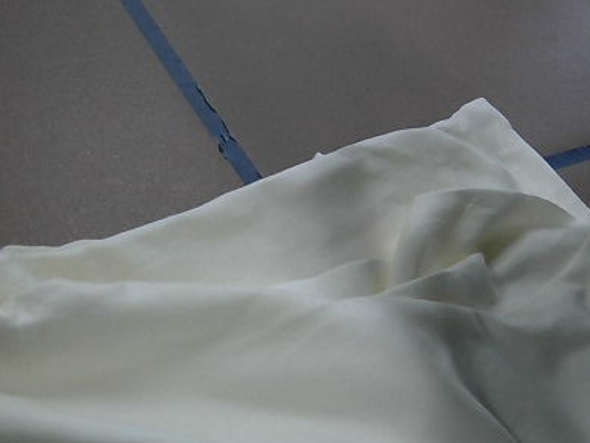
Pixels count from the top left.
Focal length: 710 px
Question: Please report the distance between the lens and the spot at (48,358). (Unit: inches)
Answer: Roughly 8.5 in from the viewpoint.

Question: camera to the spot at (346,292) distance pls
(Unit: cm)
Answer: Its depth is about 27.4 cm.

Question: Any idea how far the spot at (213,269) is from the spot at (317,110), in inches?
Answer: About 5.1 in apart.

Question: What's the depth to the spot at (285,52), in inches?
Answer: Somewhere near 15.4 in.

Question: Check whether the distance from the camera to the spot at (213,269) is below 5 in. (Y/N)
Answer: N

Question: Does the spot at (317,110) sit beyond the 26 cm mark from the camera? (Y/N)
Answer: Y

